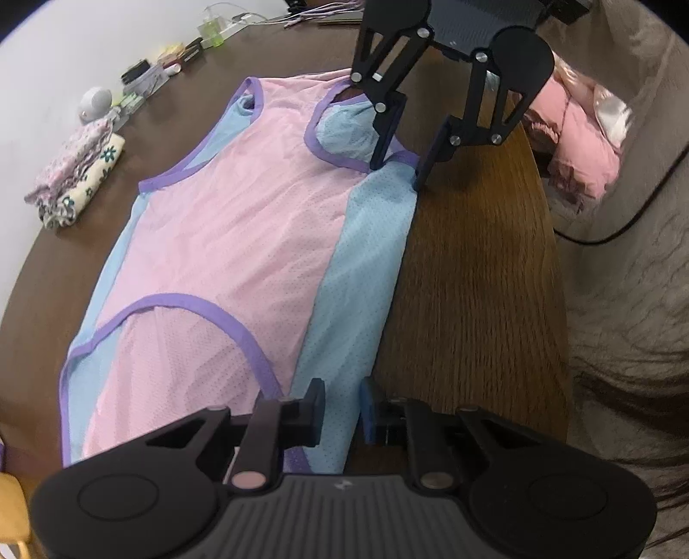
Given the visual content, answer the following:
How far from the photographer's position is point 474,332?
176 millimetres

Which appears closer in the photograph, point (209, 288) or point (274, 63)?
point (209, 288)

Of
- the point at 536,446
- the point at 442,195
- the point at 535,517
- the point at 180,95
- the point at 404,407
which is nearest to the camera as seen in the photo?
the point at 535,517

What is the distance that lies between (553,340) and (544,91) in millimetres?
655

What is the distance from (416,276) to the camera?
19.8 centimetres

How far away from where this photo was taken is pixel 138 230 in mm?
274

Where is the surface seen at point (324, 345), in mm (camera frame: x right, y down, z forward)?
(-11, 20, 186)

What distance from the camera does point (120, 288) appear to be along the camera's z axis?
0.247m

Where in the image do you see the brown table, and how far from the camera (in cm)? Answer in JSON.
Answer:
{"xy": [470, 275], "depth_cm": 19.1}

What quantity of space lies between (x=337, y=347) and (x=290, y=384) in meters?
0.035

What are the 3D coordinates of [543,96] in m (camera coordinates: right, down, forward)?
(0.424, -0.456, 0.468)

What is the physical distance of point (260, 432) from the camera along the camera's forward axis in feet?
0.265

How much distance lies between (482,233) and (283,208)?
0.149 metres

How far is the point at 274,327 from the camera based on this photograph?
19.6 cm

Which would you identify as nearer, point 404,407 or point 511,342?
point 404,407

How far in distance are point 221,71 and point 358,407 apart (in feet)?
2.154

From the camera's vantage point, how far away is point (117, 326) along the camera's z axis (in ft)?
0.758

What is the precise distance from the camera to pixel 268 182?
0.257m
